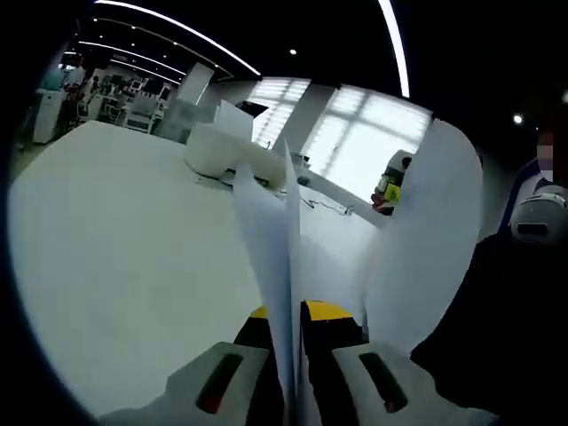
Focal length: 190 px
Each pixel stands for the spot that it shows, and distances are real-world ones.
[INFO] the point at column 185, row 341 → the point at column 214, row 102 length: 662 cm
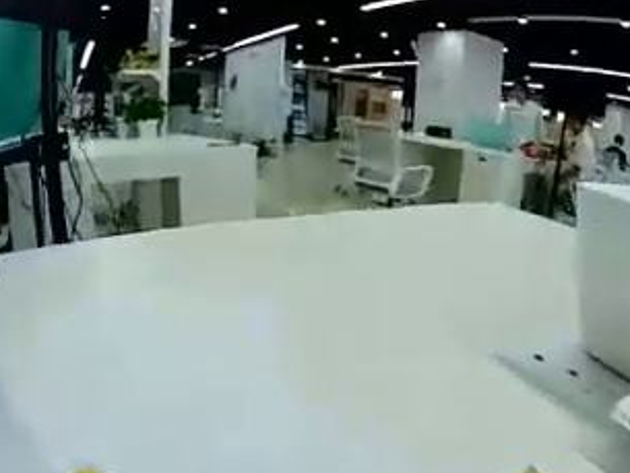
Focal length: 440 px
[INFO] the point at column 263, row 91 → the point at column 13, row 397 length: 249 cm
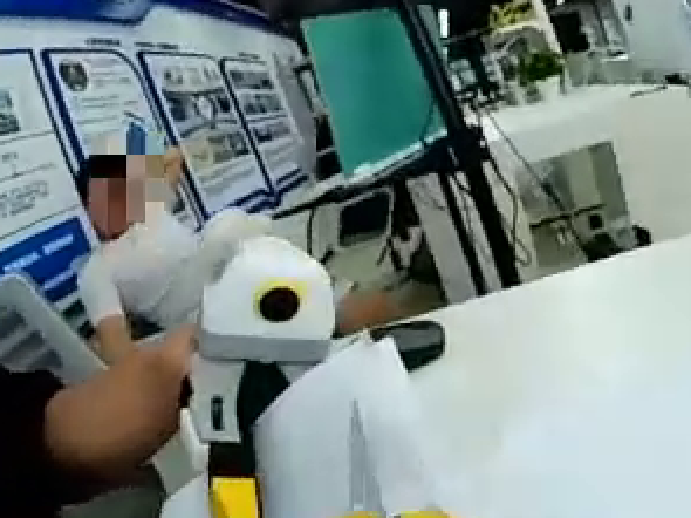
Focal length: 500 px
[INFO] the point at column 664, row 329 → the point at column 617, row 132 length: 156 cm
